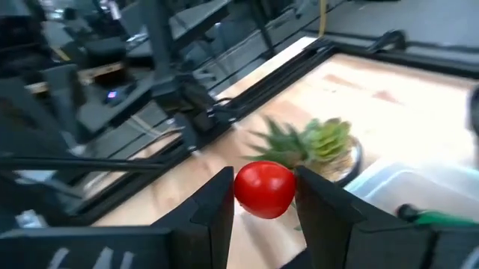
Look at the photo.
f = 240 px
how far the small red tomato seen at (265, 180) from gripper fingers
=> ~1.3 cm
